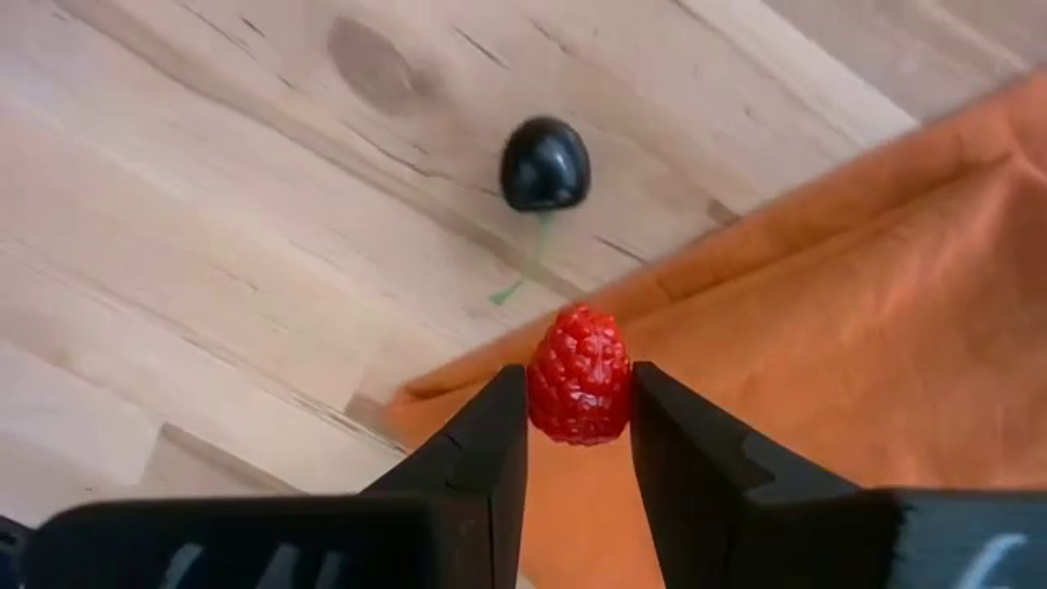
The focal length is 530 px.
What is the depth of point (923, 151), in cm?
13.4
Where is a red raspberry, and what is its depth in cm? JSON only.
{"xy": [579, 375], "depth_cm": 9.9}
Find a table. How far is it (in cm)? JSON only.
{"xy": [195, 213], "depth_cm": 16.3}
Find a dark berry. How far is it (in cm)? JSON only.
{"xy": [545, 164], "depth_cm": 13.1}
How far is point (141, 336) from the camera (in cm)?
18.2
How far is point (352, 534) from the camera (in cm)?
3.5
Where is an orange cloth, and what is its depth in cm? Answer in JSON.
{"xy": [851, 311], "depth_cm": 15.0}
